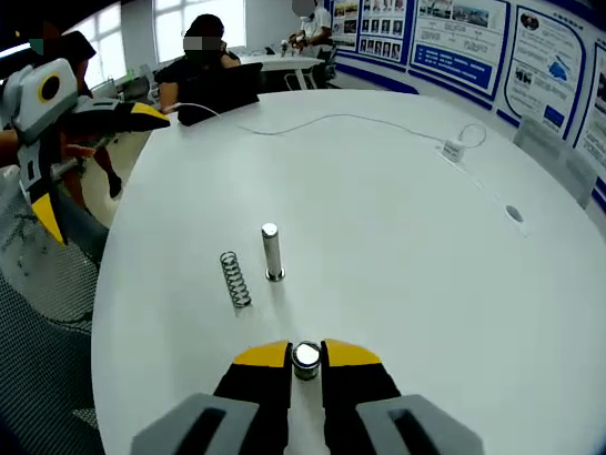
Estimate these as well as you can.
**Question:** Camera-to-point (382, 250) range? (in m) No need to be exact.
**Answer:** 0.22 m

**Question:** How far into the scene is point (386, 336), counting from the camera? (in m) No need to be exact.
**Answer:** 0.16 m

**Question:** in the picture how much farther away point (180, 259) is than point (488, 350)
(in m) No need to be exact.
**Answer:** 0.07 m

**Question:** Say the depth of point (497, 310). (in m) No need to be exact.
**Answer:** 0.17 m

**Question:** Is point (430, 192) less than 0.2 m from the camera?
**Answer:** no

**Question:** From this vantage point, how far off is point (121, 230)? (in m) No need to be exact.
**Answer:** 0.24 m

